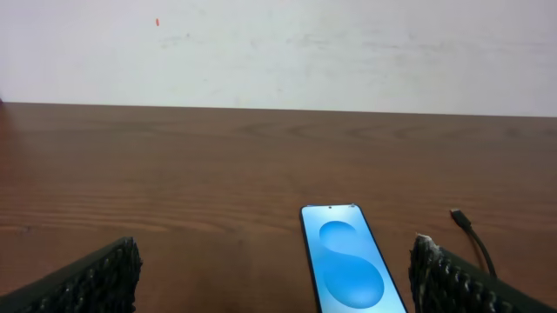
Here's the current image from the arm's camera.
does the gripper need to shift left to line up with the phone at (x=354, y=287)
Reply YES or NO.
NO
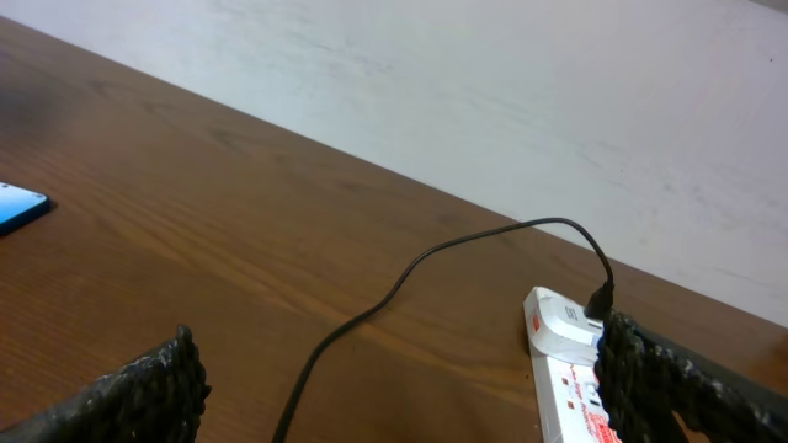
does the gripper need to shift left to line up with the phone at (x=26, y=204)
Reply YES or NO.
YES
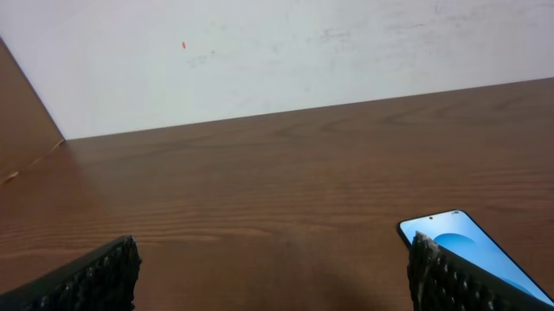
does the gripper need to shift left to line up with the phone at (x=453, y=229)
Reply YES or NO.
NO
